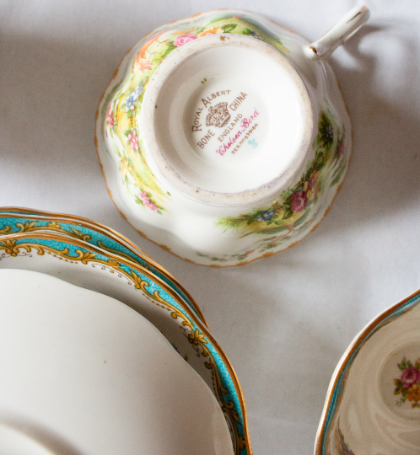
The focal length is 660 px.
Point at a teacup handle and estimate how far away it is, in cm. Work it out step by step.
Location: (337, 34)
Endpoints: (309, 57), (368, 9)
Size in pixels = sqrt((368 - 309)^2 + (57 - 9)^2) = 76 px
True size: about 2.9 cm
Distance from the camera = focal length * true size / size in pixels = 660 * 2.9 / 76 = 25.2 cm
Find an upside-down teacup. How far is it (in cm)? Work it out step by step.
Location: (225, 134)
Endpoints: (131, 222), (364, 8)
Size in pixels = sqrt((364 - 131)^2 + (222 - 8)^2) = 316 px
True size: about 11.7 cm
Distance from the camera = focal length * true size / size in pixels = 660 * 11.7 / 316 = 24.4 cm
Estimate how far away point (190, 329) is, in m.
0.221
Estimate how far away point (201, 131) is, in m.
0.245
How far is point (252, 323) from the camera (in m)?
0.278
